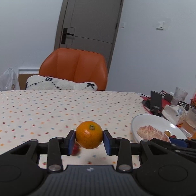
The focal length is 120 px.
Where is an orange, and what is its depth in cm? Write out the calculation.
Location: (89, 134)
Edges: (88, 120), (89, 149)
Apparent size = √((89 − 88)² + (149 − 120)²) = 29 px
Actual size ≈ 3.6 cm
Depth = focal length × actual size ÷ apparent size = 120 × 3.6 ÷ 29 = 14.9 cm
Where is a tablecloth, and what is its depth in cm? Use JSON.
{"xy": [43, 109], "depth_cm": 34.7}
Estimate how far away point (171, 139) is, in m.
0.17
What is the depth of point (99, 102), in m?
0.46
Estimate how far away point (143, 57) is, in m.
1.14
